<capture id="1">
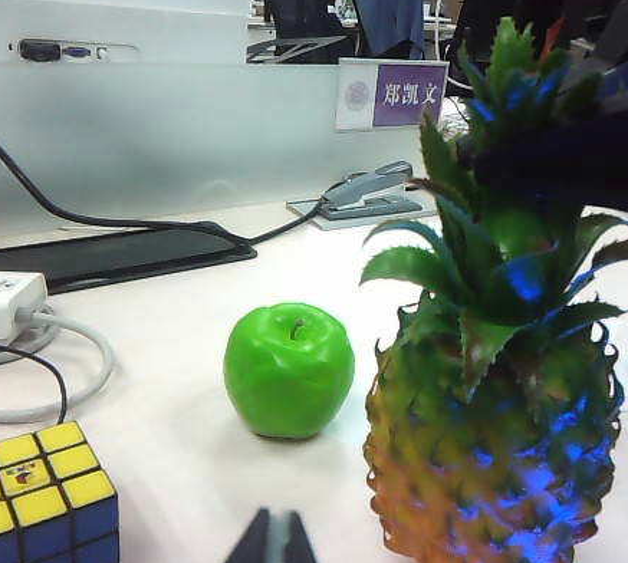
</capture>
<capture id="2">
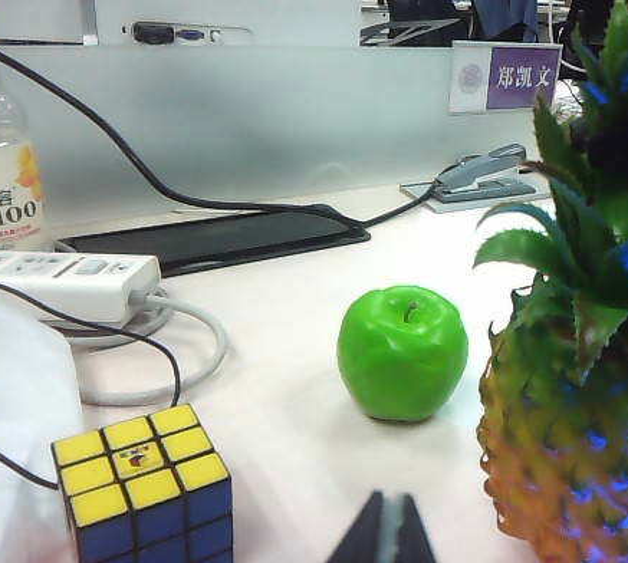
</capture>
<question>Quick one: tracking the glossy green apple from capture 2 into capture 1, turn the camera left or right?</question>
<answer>Left.</answer>
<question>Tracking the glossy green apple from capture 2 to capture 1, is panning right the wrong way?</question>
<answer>Yes.</answer>
